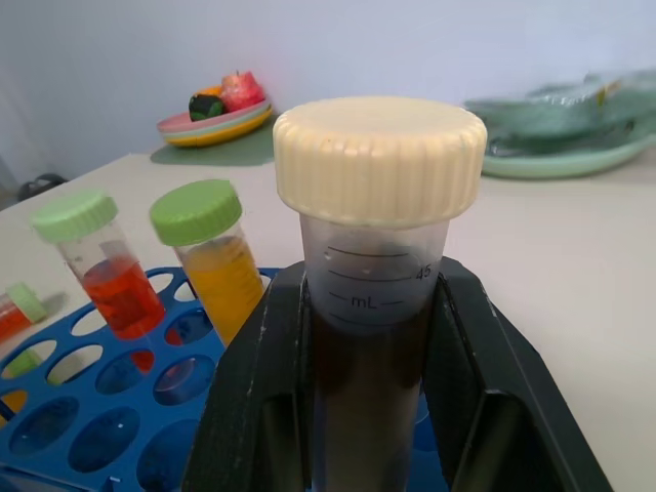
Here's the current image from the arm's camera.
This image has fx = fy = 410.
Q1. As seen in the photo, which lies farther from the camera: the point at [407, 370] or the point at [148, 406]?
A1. the point at [148, 406]

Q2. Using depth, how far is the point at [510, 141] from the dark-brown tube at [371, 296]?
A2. 378 millimetres

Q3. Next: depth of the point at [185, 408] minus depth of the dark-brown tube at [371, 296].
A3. 89 millimetres

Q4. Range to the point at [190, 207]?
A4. 148 millimetres

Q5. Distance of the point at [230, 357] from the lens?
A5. 63 millimetres

